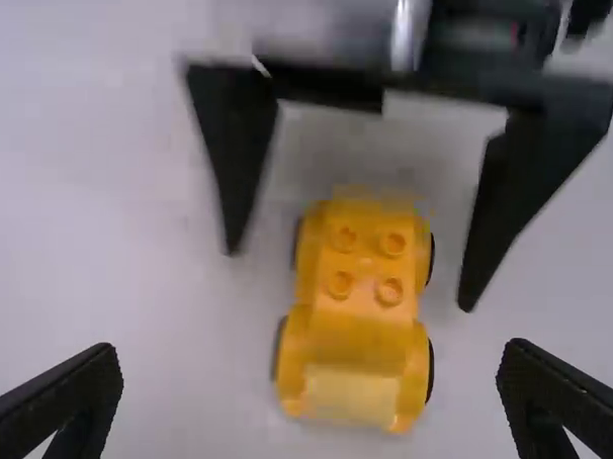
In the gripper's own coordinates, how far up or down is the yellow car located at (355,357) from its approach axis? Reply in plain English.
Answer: The gripper's vertical error to the yellow car located at (355,357), expressed in its own frame, is 2.0 cm down.
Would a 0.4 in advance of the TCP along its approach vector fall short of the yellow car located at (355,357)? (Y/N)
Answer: Y
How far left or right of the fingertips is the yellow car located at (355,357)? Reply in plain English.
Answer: Measured sideways from the fingers, the position of the yellow car located at (355,357) is 1.4 cm right.
